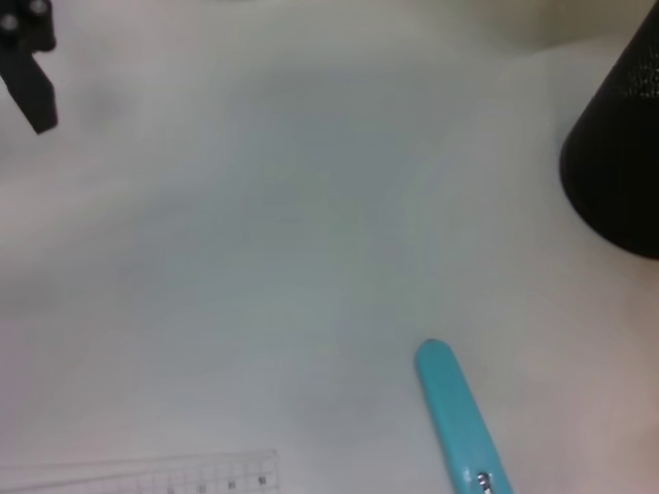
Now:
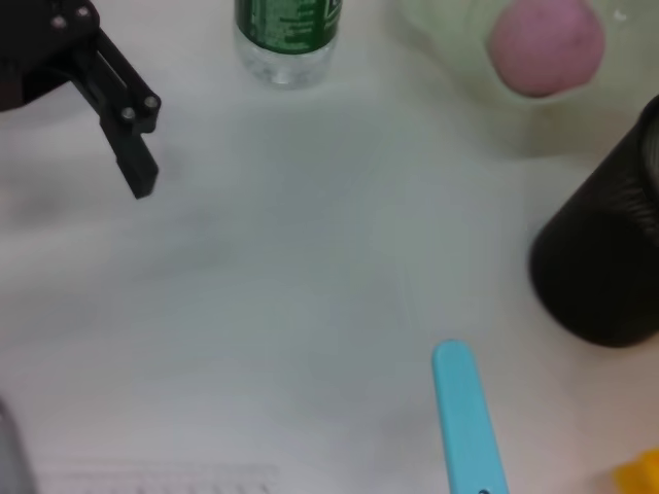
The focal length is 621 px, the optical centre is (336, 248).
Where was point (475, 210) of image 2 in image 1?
[487, 118]
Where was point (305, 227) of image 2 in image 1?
[283, 163]
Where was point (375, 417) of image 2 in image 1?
[390, 377]
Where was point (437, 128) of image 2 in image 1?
[431, 27]
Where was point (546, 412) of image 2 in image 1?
[599, 347]
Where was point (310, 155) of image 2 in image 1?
[282, 78]
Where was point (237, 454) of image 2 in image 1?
[226, 440]
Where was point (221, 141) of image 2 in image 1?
[174, 74]
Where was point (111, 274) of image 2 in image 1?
[56, 244]
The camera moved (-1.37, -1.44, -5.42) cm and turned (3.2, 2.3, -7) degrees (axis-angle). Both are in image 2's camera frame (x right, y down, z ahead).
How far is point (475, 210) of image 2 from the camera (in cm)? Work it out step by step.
In image 1: (487, 118)
Lens distortion: small
Without the rotation = (487, 118) rotated by (-3.2, -2.3, 7) degrees = (472, 172)
Parallax in y = 172 - 210 = -38 px
Pixels from centre = 172 - 248 = -76 px
Depth = (focal length * move down - pixels from centre * move ahead) / parallax = (621 * (-1.44) - (-76) * (-5.42)) / (-38) = (-894.24 - 411.92) / (-38) = -1306.16 / (-38) = 34.4 cm
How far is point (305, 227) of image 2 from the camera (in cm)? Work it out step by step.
In image 1: (283, 163)
Lens distortion: small
Without the rotation = (283, 163) rotated by (-3.2, -2.3, 7) degrees = (267, 190)
Parallax in x = 267 - 305 = -38 px
Pixels from centre = 267 - 336 = -69 px
Depth = (focal length * move right - pixels from centre * move ahead) / parallax = (621 * (-1.37) - (-69) * (-5.42)) / (-38) = (-850.77 - 373.98) / (-38) = -1224.75 / (-38) = 32.2 cm
